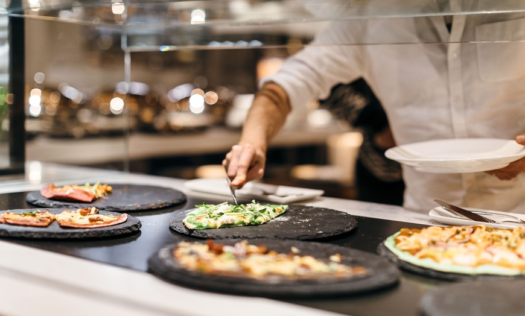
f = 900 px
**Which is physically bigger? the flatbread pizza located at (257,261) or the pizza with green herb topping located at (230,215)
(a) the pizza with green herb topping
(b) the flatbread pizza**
(b)

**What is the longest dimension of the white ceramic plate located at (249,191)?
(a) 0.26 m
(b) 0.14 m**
(a)

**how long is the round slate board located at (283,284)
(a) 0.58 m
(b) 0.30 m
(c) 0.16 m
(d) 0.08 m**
(b)

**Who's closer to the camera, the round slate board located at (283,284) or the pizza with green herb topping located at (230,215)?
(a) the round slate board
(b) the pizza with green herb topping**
(a)

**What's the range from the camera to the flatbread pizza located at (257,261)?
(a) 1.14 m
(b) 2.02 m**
(a)

